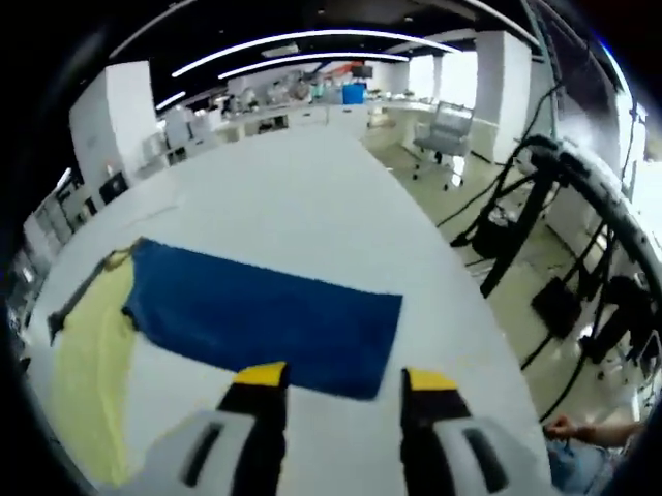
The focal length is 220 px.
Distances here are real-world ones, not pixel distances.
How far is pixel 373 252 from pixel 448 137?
7.951 ft

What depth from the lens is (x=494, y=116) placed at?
224.3 cm

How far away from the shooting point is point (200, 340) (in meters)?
0.160

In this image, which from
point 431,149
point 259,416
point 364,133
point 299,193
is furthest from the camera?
point 364,133

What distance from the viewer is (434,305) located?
178mm

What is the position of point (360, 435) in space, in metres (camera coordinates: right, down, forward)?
(0.013, 0.112, 0.110)

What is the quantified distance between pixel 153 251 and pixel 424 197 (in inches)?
75.68

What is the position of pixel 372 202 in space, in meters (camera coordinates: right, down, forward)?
(0.047, -0.092, 0.304)

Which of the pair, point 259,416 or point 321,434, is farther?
point 321,434

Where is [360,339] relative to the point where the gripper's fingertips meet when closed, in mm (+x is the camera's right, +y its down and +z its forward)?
(4, 3, 34)

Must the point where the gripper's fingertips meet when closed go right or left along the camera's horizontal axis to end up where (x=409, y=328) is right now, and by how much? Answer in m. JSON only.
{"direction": "right", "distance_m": 0.044}

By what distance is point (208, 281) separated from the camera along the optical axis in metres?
0.212

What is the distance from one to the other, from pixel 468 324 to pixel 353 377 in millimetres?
107

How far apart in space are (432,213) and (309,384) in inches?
67.79

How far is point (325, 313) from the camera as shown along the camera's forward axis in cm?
18.0

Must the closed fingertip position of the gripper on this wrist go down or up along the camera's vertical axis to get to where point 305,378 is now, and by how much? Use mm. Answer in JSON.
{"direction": "down", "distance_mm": 28}

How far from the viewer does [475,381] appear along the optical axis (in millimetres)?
125

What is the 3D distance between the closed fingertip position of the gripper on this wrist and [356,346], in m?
0.031

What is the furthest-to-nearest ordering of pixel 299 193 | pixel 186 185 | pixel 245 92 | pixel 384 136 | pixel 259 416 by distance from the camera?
pixel 245 92 > pixel 384 136 > pixel 186 185 > pixel 299 193 > pixel 259 416

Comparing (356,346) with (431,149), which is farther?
(431,149)

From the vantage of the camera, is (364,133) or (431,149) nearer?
(431,149)

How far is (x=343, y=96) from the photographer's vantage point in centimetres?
183.5

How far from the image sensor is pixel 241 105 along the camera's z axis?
382.6 centimetres

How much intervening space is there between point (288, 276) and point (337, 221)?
103 mm

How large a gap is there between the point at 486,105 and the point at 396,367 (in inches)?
170.25

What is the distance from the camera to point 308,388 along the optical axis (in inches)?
5.37

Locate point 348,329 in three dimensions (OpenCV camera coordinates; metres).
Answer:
(0.006, 0.051, 0.169)
